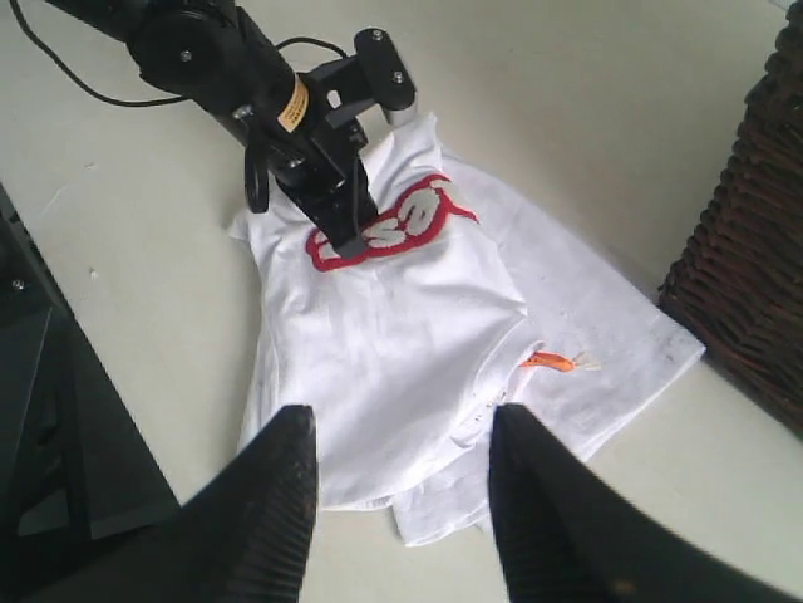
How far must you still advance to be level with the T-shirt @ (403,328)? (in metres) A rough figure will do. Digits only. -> 0.32
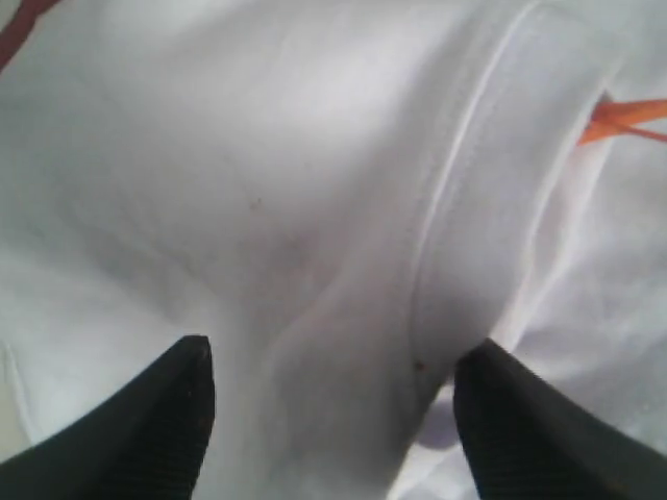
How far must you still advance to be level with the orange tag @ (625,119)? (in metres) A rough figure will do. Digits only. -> 0.02
